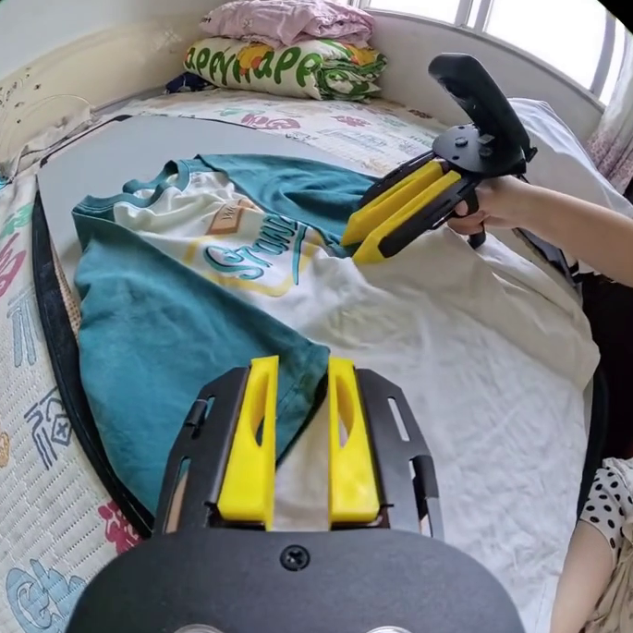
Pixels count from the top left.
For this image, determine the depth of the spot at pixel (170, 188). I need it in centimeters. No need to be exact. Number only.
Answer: 44
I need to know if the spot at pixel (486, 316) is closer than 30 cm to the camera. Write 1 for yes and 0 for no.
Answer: 0
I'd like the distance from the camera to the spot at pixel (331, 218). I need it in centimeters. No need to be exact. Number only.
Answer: 43
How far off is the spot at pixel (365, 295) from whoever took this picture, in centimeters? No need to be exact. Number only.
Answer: 34
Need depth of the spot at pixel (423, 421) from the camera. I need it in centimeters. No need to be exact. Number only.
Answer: 24
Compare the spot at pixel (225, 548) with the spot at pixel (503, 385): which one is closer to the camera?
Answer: spot at pixel (225, 548)
